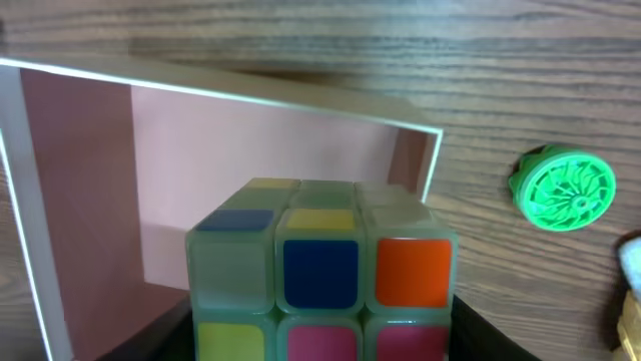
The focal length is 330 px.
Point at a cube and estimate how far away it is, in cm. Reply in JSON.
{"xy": [318, 234], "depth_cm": 6.6}
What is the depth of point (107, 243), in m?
0.221
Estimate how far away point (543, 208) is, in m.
0.199
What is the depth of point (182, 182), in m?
0.246
